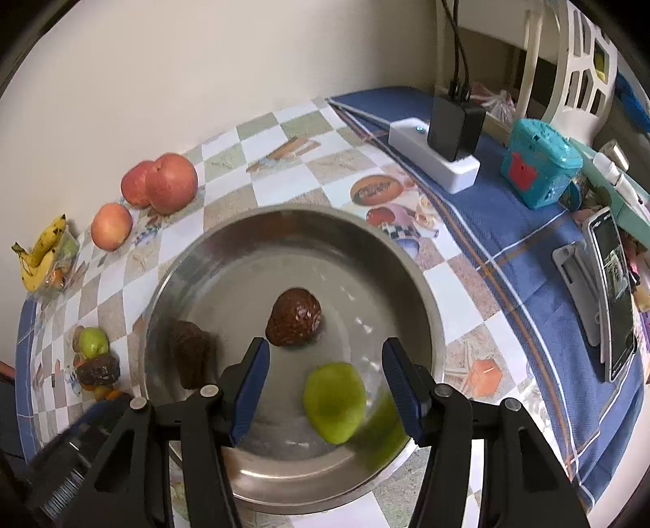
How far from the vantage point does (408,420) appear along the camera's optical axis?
73 millimetres

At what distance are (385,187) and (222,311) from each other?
0.619 ft

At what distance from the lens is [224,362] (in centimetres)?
18.2

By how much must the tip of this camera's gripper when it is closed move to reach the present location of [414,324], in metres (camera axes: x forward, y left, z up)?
(0.027, -0.059, 0.007)

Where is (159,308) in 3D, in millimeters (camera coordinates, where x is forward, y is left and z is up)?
(183, 143, -26)

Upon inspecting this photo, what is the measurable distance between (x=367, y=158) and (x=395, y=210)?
0.081 metres

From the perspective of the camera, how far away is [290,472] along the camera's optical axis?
13.4 centimetres

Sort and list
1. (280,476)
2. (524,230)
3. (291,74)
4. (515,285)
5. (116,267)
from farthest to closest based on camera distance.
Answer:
1. (291,74)
2. (116,267)
3. (524,230)
4. (515,285)
5. (280,476)

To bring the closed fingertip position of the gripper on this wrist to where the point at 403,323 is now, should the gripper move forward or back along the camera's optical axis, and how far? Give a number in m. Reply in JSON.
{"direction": "forward", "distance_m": 0.038}

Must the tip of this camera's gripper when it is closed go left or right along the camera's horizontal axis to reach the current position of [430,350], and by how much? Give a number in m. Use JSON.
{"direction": "right", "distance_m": 0.063}

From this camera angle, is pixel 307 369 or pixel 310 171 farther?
pixel 310 171

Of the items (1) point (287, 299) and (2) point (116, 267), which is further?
(2) point (116, 267)

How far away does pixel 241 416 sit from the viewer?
0.071m

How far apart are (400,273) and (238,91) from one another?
38.6 centimetres

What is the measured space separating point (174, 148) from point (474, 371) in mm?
514

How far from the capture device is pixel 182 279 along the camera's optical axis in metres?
0.198

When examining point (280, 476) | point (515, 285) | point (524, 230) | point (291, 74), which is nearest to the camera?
point (280, 476)

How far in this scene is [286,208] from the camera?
0.199 m

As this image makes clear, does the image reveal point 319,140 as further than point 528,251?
Yes

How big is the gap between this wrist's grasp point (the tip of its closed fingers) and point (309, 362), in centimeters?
5.4

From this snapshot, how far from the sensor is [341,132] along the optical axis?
30.0cm

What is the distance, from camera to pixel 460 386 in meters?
0.148

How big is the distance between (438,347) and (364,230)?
9.7cm

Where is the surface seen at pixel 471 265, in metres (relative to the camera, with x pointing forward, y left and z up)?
(0.186, -0.125, 0.012)

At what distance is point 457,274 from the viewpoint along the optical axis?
18.5 cm

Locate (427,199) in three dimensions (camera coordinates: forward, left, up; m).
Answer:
(0.212, -0.098, 0.075)

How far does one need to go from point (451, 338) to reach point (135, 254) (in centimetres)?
35.9
